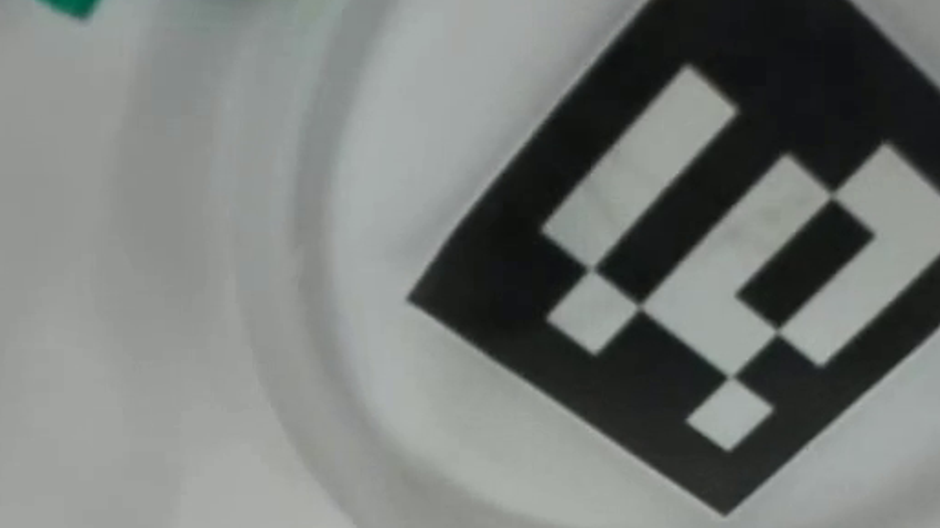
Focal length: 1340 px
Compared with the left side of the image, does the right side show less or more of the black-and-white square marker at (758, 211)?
more
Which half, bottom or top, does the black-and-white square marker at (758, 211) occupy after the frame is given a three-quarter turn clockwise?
top
